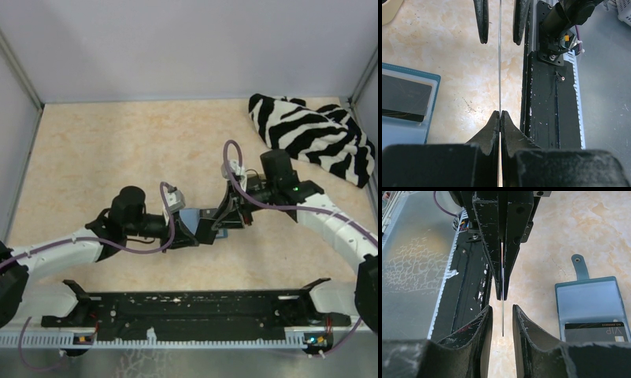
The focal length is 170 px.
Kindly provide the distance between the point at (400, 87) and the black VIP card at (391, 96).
around 1.6 centimeters

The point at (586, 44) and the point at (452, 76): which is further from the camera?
the point at (586, 44)

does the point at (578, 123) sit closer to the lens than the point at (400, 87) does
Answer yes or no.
no

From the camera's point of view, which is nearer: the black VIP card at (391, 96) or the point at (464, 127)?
the black VIP card at (391, 96)

